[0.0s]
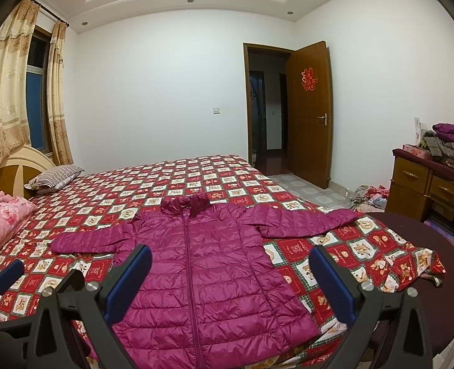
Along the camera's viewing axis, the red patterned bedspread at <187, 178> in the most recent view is one hundred six centimetres out.
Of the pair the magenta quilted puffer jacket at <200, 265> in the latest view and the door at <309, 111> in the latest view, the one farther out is the door.
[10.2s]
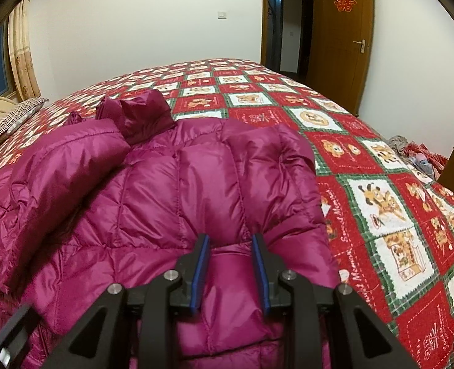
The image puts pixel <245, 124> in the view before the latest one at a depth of two hundred thirteen centimetres.
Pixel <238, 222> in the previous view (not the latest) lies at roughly fifty-five centimetres from the camera.
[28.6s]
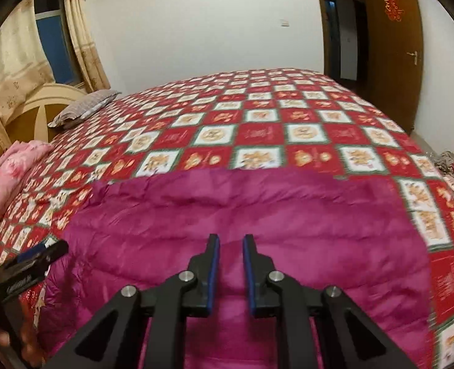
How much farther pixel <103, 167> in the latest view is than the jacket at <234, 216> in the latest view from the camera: twenty-three centimetres.
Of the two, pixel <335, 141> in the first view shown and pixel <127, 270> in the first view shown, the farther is pixel <335, 141> in the first view shown.
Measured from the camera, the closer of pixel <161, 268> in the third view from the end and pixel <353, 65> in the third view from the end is pixel <161, 268> in the third view from the end.
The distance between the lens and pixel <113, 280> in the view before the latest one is nine centimetres.
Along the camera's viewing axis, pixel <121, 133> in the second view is seventeen centimetres out.
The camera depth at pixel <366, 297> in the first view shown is six centimetres.
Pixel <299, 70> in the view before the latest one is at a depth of two hundred twenty-five centimetres.
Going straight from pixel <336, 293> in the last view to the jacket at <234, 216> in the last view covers ten centimetres.
